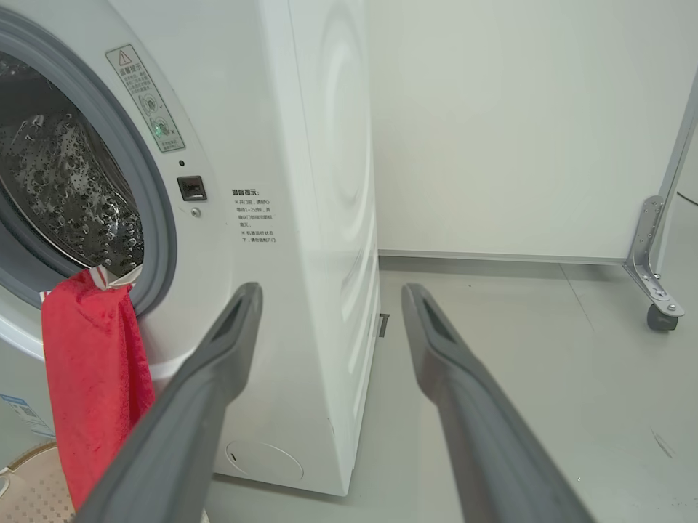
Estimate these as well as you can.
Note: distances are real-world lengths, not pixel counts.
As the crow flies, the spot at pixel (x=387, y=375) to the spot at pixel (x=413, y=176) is 467 mm.
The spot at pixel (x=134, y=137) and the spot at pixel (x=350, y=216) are 257 mm apart.
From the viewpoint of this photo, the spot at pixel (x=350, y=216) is 467 mm away.
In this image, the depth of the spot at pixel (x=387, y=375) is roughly 700 mm.
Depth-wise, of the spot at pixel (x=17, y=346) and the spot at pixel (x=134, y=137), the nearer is the spot at pixel (x=134, y=137).
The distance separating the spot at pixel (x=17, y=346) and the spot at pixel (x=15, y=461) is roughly 151 mm.
